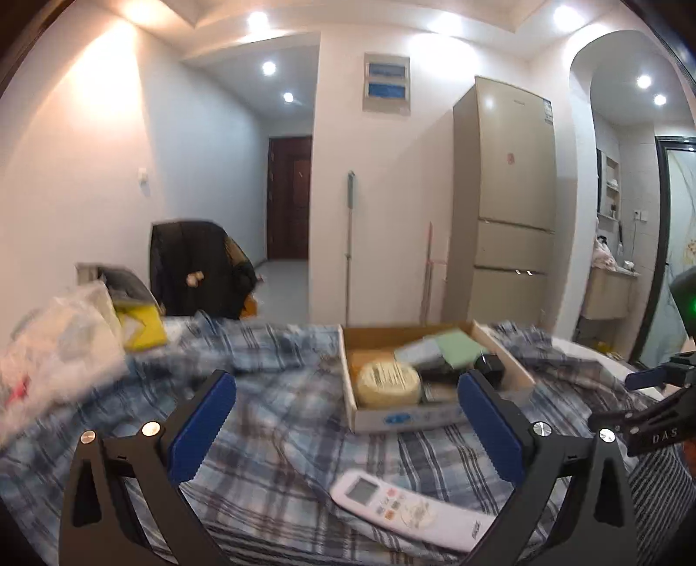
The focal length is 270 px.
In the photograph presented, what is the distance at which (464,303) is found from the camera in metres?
1.405

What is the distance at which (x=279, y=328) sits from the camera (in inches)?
18.53

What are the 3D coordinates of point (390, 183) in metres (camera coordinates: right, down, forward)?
(0.282, -0.722, 1.623)

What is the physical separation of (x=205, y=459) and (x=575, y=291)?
204.9 cm

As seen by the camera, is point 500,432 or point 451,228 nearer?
point 500,432

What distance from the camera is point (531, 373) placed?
349 millimetres

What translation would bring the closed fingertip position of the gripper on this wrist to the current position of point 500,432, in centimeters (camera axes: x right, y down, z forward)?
(4.9, 0.9, -6.5)

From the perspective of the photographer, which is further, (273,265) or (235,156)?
(273,265)

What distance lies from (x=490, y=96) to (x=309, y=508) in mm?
1657

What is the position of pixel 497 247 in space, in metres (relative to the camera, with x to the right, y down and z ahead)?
(0.786, -0.243, 1.232)

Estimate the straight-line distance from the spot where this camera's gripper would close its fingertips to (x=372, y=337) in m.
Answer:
0.298

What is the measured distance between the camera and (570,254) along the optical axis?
1.260 metres

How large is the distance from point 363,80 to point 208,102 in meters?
1.739

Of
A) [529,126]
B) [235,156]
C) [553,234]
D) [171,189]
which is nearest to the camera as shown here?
[529,126]

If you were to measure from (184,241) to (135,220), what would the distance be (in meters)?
0.690

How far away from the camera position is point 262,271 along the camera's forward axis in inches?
150.89

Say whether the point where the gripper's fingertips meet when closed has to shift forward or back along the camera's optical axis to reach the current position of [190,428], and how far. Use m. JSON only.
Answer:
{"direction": "back", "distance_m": 0.067}

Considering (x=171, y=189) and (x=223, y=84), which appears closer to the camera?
(x=171, y=189)

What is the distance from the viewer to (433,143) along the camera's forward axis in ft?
4.972

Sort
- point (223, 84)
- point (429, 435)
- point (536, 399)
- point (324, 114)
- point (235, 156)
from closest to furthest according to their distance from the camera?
1. point (429, 435)
2. point (536, 399)
3. point (324, 114)
4. point (223, 84)
5. point (235, 156)

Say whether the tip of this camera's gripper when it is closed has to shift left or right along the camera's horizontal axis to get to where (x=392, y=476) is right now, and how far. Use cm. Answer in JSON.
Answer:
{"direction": "right", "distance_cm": 4.2}

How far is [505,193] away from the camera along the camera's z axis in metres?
1.136

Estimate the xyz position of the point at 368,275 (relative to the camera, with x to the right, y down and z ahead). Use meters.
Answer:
(0.139, -0.122, 1.804)

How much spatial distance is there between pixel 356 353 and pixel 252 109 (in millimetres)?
4083

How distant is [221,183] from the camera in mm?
2652

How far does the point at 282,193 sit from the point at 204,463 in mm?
4462

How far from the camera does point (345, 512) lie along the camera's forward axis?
15.9 centimetres
